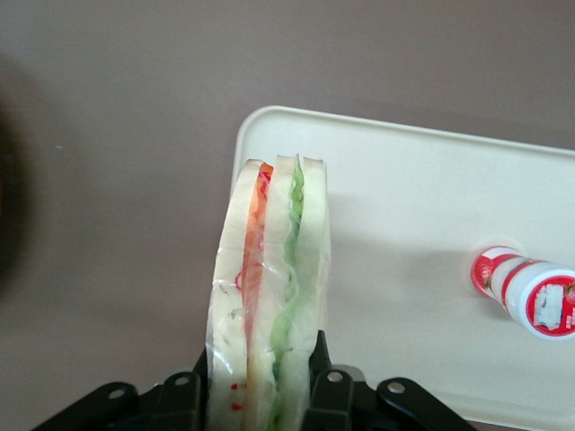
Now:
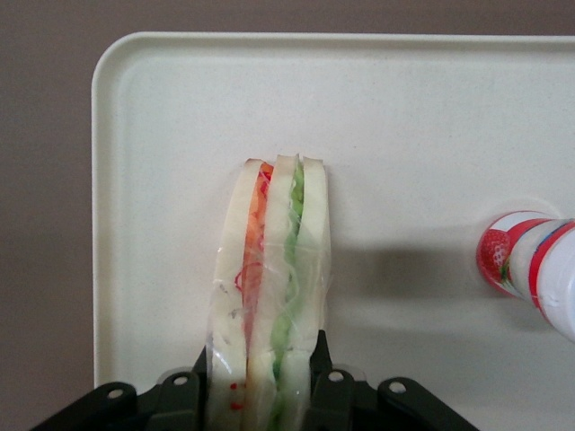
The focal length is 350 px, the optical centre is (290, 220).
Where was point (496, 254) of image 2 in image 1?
[484, 272]
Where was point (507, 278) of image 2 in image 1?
[489, 287]
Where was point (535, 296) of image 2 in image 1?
[503, 299]
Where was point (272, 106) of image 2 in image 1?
[355, 162]
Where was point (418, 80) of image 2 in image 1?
[450, 158]
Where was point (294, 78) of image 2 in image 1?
[371, 146]
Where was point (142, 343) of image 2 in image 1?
hidden
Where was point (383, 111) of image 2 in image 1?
[425, 175]
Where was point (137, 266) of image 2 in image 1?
hidden
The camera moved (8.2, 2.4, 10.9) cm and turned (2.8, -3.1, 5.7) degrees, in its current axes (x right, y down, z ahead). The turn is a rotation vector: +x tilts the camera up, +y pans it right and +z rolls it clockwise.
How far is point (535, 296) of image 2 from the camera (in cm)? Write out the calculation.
In image 1: (503, 299)
Lens distortion: small
Without the rotation = (503, 299) rotated by (-2.8, 3.1, -5.7) degrees = (541, 297)
Parallax in x = 541 - 535 = 6 px, too small to triangulate
Depth by eye: about 13.9 cm
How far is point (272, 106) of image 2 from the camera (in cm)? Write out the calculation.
In image 1: (355, 162)
Lens distortion: small
Without the rotation = (355, 162) rotated by (-2.8, 3.1, -5.7) degrees = (369, 172)
Parallax in x = 369 - 272 = 97 px
Pixels from centre = 369 - 290 = 79 px
Depth = (focal length * move right - pixels from centre * move ahead) / parallax = (350 * 8.2 - 79 * 10.9) / 97 = (2870 - 861.1) / 97 = 2008.9 / 97 = 20.7 cm
